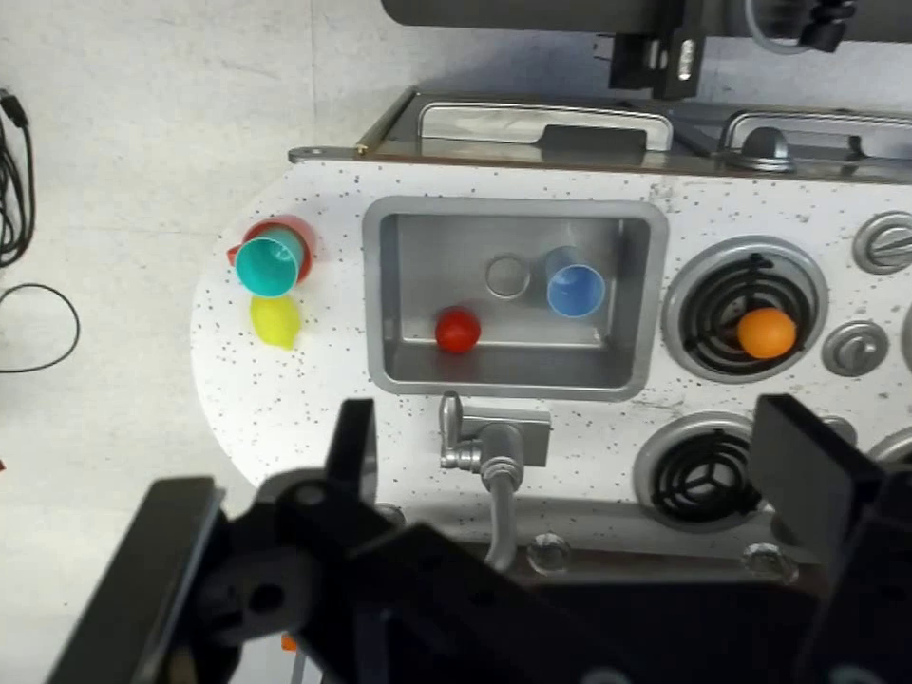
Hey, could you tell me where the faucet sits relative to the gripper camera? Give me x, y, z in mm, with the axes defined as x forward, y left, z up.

573, -34, -93

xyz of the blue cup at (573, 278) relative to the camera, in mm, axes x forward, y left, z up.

583, -105, 53

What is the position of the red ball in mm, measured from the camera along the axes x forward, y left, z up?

647, -11, 10

